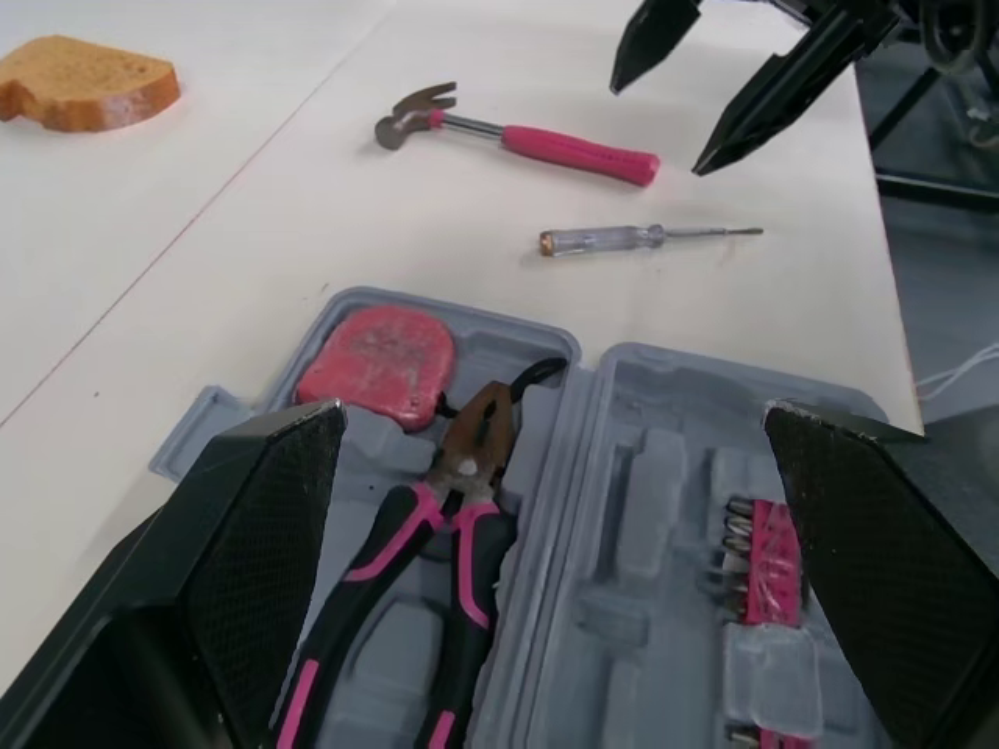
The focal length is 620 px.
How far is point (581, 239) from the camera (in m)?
0.34
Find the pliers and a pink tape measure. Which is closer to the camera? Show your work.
Pliers: at (470, 486), depth ≈ 23.2 cm
Pink tape measure: at (380, 362), depth ≈ 26.6 cm
Depths: 23.2 < 26.6
Answer: pliers
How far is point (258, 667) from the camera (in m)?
0.07
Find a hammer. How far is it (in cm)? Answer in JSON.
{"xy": [531, 147], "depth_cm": 39.5}
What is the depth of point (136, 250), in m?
0.34
